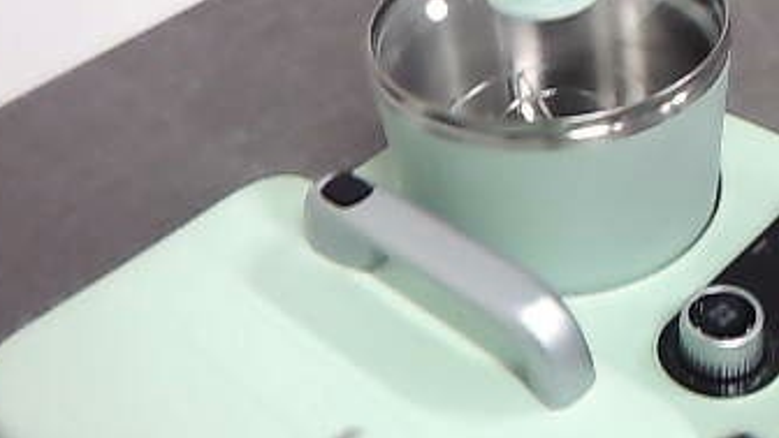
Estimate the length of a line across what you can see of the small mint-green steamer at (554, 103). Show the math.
Actual size ≈ 14.5 cm
Edge pixels: (376, 89), (722, 118)
Apparent size = sqrt((722 - 376)^2 + (118 - 89)^2) = 347 px
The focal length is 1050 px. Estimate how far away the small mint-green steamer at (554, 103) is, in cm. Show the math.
Distance = focal length * actual size / apparent size = 1050 * 14.5 / 347 = 43.9 cm
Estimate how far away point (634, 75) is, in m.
0.464
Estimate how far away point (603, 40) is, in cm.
46.4
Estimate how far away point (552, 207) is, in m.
0.422
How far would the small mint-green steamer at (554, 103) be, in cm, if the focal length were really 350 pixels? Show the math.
Distance = focal length * actual size / apparent size = 350 * 14.5 / 347 = 14.6 cm
